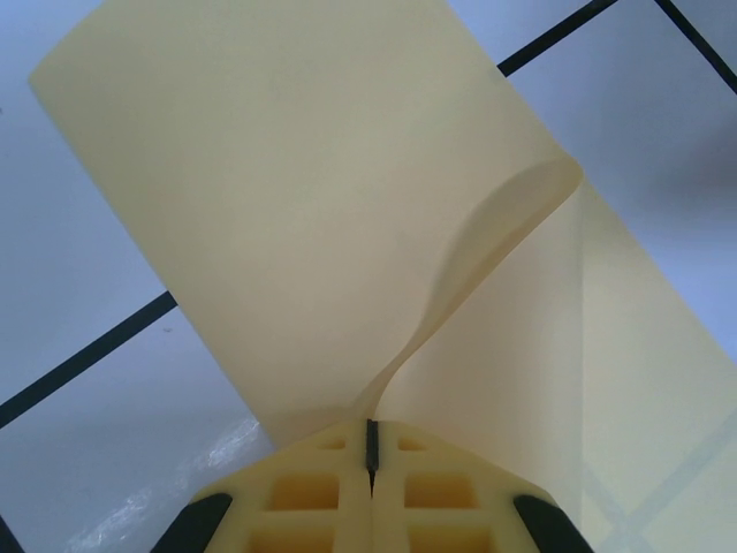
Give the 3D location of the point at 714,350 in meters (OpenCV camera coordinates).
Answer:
(0.083, 0.017, 0.107)

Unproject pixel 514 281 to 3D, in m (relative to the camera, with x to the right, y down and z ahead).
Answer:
(0.034, 0.001, 0.106)

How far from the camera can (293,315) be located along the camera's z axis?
0.100 m

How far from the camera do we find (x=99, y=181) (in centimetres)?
10.0

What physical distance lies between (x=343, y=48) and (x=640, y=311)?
0.314ft

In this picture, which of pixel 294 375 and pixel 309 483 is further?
pixel 294 375

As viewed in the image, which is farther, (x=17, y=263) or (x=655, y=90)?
(x=655, y=90)

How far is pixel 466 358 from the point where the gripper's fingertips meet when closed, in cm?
2.8

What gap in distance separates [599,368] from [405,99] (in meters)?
0.078

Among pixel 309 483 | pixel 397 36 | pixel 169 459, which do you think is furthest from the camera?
pixel 397 36

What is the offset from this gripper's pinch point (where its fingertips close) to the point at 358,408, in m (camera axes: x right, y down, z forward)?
(-0.003, -0.006, 0.004)

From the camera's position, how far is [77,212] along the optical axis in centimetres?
9.9

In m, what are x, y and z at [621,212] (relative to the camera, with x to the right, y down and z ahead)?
(0.063, -0.016, 0.111)

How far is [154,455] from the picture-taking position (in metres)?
0.092

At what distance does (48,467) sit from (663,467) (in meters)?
0.131

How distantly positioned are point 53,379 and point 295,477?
0.059 meters

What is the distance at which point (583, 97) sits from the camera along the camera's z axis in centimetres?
11.6

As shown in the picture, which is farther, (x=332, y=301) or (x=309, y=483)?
(x=332, y=301)

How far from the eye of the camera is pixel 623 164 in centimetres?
11.3

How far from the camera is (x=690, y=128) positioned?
4.61 inches

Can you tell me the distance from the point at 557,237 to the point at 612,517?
0.208 ft

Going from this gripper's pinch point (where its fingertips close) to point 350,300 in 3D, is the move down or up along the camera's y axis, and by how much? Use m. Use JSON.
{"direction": "up", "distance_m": 0.030}

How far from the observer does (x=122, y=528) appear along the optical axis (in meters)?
0.090

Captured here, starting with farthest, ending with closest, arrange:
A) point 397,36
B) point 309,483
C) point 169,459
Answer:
point 397,36 > point 169,459 > point 309,483

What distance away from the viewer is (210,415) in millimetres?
95

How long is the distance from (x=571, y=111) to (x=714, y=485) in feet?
0.308

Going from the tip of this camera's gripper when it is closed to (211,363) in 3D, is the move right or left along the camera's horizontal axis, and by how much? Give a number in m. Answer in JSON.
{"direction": "left", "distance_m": 0.034}
